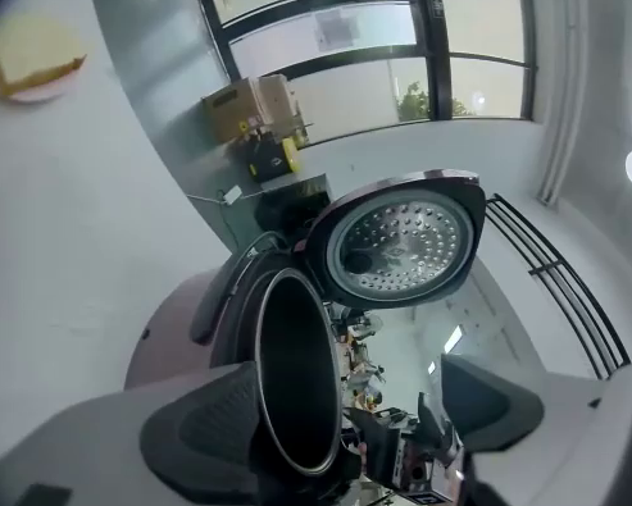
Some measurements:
Q: distance between the point at (518, 215) and the point at (490, 106) in meters? Leave out the unit.
Answer: 1.74
Compute the depth of the point at (241, 135) in camera coordinates. I need it in meters. Leave out the unit.
Answer: 1.67
Report the depth value at the point at (351, 174). I need it in meters. Leave out the unit.
Answer: 2.56
Estimate how far from the lens the point at (392, 236) is. I need it in meters. Leave out the unit.
Answer: 0.27
The point at (522, 213) or the point at (232, 319), farther from camera?
Answer: point at (522, 213)
So how far away from us is the point at (518, 215) in this picture in meters? Leave out the unit.
Answer: 1.99
Compute the depth of the point at (490, 106) in camera coordinates. I need it in meters. Leave out the unit.
Answer: 1.77
distance from the point at (351, 174) to the point at (232, 319) in meters? Leave out the unit.
Answer: 2.73
